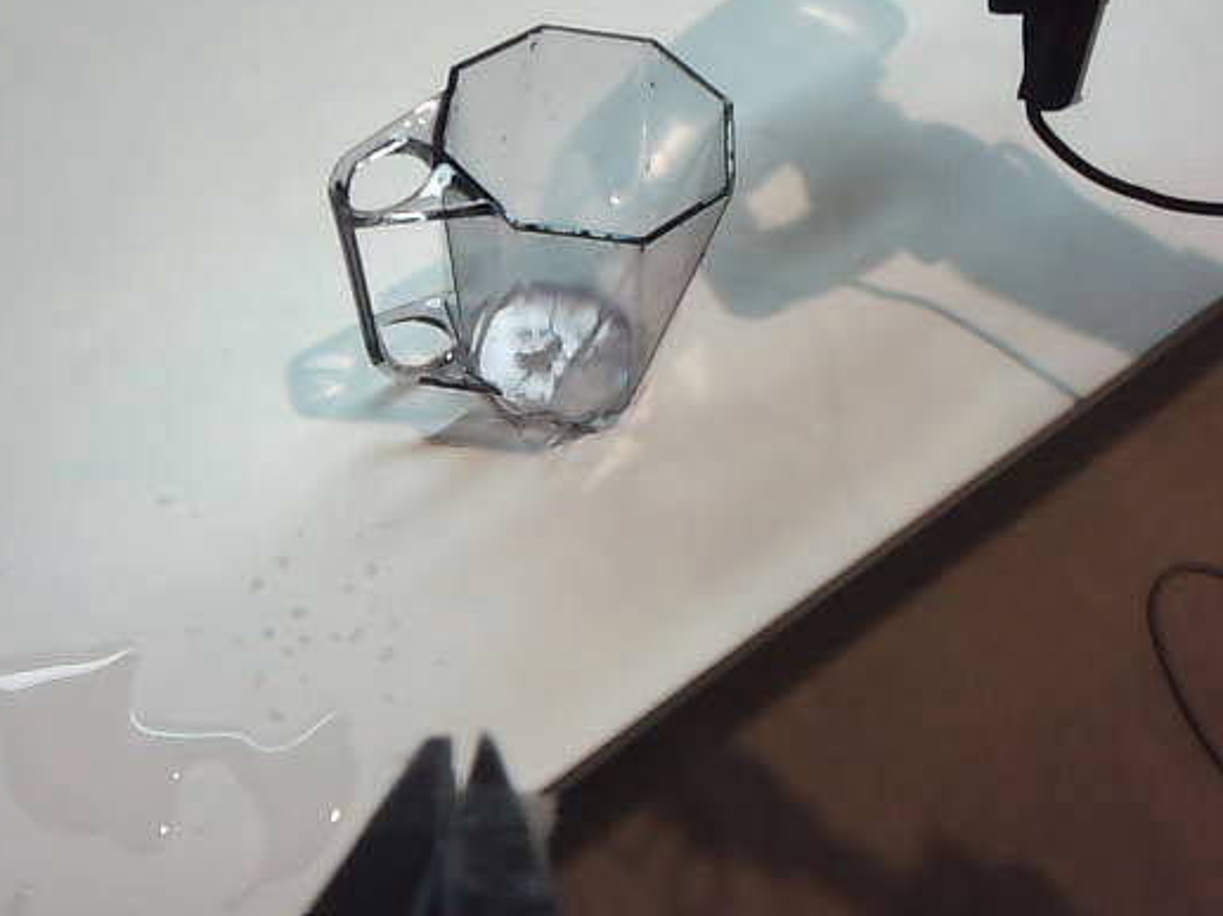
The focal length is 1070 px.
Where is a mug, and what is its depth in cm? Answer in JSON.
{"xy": [573, 147], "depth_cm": 33.0}
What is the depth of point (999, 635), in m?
0.971
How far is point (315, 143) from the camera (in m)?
0.412
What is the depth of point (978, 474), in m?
0.354
